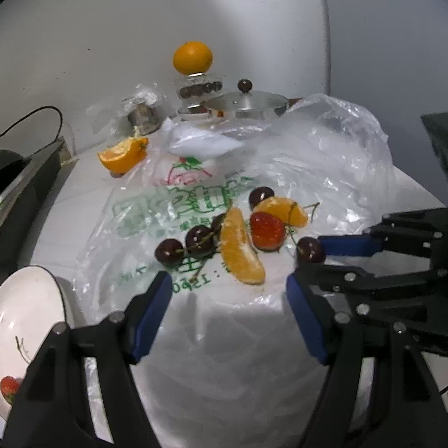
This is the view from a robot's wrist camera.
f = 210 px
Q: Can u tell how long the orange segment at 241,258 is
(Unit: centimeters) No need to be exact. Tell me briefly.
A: Roughly 6cm.
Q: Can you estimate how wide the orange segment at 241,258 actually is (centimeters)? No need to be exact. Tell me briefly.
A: 3cm
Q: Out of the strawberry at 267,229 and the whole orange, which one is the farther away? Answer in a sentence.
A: It's the whole orange.
